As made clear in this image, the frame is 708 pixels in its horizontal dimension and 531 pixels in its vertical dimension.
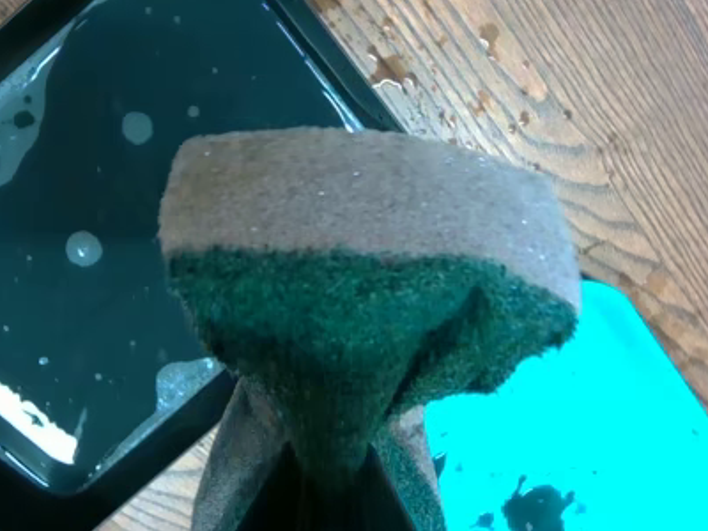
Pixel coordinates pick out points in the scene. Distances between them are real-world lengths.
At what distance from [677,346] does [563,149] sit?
0.513 feet

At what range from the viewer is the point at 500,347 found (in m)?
0.08

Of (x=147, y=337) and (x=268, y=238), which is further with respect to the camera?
(x=147, y=337)

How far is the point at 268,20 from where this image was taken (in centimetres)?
26.6

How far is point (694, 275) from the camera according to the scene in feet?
1.20

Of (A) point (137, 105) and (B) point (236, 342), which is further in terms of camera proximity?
(A) point (137, 105)

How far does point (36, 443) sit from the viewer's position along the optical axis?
0.29 meters

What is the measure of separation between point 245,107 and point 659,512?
15.07 inches

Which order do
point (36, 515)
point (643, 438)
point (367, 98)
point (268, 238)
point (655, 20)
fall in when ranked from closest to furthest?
1. point (268, 238)
2. point (367, 98)
3. point (36, 515)
4. point (655, 20)
5. point (643, 438)

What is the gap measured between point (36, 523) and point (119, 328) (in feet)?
0.35

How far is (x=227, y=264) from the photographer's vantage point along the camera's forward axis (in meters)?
0.07

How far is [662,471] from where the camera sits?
395mm

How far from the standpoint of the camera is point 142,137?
26.6cm

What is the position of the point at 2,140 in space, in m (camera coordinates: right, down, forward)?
(-0.160, -0.057, 0.252)

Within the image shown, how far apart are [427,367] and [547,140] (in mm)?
273

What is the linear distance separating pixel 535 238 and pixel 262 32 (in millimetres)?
227

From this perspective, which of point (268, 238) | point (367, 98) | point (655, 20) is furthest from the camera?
point (655, 20)

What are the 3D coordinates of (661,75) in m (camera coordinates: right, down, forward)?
(0.171, -0.106, 0.327)

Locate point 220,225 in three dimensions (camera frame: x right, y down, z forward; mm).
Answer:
(-16, -5, 68)

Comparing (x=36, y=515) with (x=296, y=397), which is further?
(x=36, y=515)

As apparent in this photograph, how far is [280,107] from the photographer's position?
278 millimetres

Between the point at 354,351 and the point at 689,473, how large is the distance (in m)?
0.42

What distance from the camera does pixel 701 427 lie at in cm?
38.3
